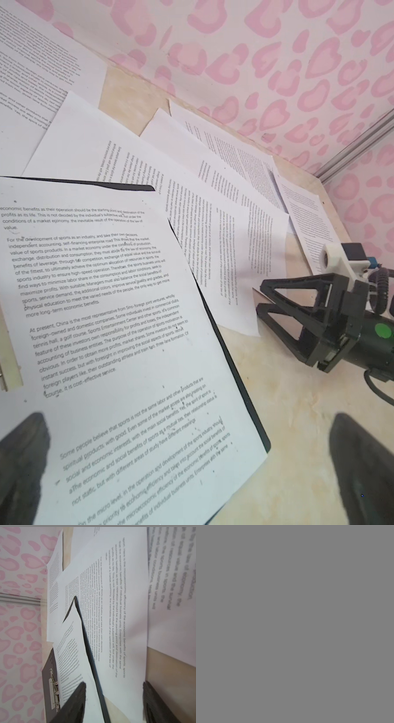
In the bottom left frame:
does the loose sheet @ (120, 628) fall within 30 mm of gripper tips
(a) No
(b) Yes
a
